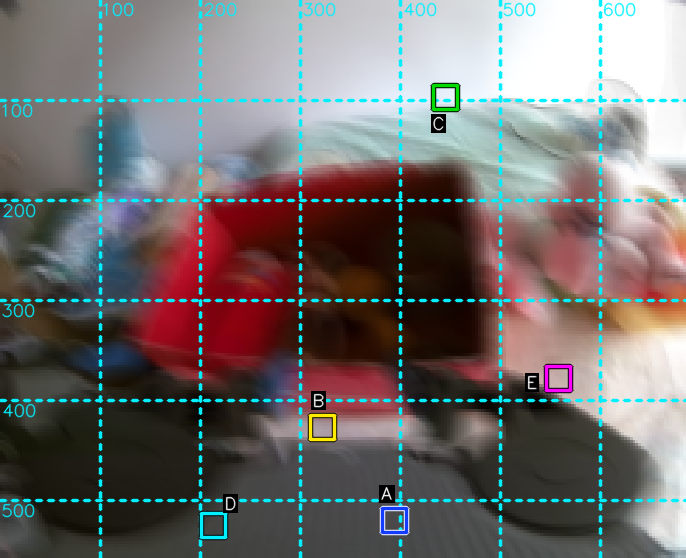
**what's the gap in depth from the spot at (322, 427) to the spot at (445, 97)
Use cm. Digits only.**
26.7

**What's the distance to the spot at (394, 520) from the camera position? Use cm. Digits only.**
3.9

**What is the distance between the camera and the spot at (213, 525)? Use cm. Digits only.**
3.5

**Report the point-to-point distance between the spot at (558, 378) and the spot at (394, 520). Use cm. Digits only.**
28.6

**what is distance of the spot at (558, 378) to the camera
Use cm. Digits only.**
24.1

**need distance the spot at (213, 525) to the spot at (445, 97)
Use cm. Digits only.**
68.6

